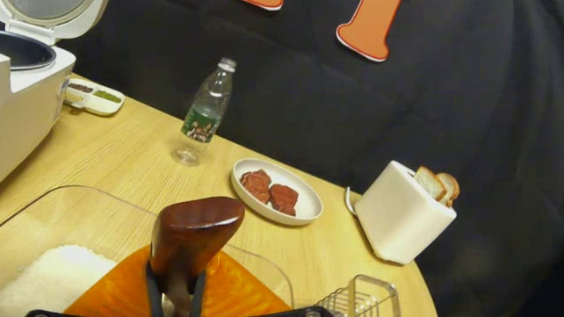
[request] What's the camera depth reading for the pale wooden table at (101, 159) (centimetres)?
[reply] 37.6 cm
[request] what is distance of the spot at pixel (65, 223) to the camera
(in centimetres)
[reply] 23.0 cm
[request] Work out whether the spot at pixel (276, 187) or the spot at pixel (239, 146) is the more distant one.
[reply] the spot at pixel (239, 146)
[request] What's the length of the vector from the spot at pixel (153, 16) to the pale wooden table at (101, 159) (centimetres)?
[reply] 45.8 cm
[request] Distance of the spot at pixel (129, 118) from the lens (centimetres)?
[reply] 55.5 cm
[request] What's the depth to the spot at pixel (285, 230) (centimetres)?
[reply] 46.5 cm
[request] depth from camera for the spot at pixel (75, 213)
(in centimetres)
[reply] 25.2 cm
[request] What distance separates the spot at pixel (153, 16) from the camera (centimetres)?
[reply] 56.5 cm
